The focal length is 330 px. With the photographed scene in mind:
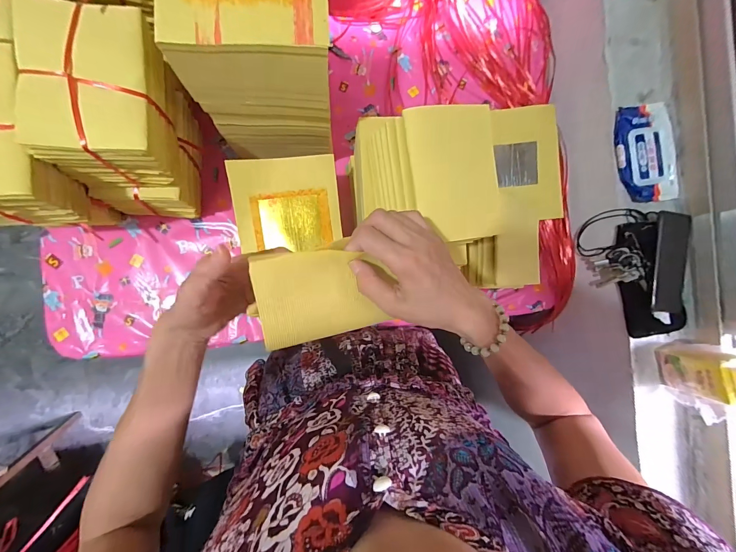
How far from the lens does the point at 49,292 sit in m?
0.562

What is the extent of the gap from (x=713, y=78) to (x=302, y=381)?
2.632 feet

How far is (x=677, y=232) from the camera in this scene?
58.2cm

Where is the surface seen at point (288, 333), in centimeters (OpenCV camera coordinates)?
(-7.4, 5.3, 30.5)

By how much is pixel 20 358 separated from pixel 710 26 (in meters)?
2.063

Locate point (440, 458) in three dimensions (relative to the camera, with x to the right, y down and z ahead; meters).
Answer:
(0.052, 0.132, 0.238)

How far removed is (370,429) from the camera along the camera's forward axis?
26.8cm

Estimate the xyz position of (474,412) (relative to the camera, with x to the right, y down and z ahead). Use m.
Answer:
(0.111, 0.142, 0.344)

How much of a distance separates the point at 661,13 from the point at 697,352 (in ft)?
1.981

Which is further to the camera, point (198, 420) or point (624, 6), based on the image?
point (198, 420)

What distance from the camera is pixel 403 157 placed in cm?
39.8

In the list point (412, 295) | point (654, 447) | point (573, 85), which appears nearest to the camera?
point (412, 295)

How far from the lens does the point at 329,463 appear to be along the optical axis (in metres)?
0.233

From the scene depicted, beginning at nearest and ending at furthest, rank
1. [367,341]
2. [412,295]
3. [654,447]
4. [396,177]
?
[412,295] → [396,177] → [367,341] → [654,447]

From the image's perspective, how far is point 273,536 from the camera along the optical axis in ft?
0.650

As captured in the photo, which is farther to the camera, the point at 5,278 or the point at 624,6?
the point at 5,278

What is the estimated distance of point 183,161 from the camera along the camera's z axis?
0.494m

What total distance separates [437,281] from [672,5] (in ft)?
2.453

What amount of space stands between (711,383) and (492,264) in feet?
1.185

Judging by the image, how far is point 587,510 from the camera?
9.04 inches

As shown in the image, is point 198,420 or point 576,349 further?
point 198,420

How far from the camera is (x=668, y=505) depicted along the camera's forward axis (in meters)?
0.241
